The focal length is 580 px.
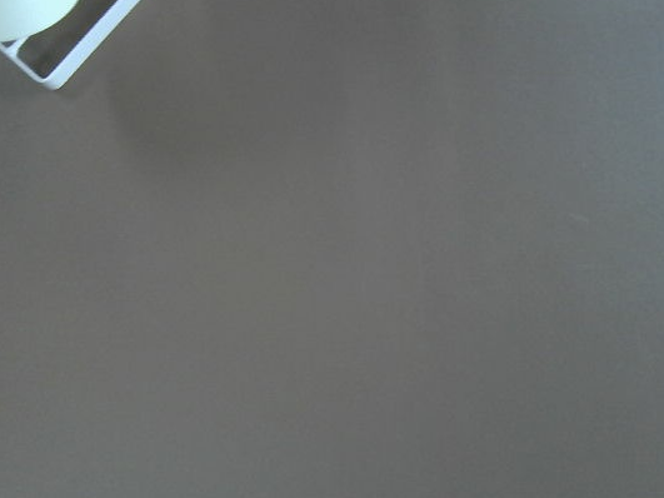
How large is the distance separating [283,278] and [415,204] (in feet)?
0.24

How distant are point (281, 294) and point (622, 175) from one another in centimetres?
18.0

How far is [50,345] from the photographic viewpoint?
0.904 feet

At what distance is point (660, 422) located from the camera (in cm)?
28.8

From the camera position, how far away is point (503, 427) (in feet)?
0.93

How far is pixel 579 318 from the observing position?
11.34 inches

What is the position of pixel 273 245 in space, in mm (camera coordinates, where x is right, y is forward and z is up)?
(-28, 280, 1)

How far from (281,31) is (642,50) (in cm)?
18.2

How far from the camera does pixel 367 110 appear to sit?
0.28 m

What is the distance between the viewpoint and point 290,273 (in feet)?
0.92

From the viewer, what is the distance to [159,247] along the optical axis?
0.28 meters

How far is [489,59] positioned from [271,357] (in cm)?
18.1

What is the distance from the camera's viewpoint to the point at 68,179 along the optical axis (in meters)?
0.28

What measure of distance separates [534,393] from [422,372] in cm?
5.7

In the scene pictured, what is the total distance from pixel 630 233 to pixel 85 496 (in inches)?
11.59

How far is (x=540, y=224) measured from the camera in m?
0.29

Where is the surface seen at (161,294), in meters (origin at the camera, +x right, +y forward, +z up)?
(-0.081, 0.278, -0.022)

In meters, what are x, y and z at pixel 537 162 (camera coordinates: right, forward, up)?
(0.102, 0.288, 0.043)
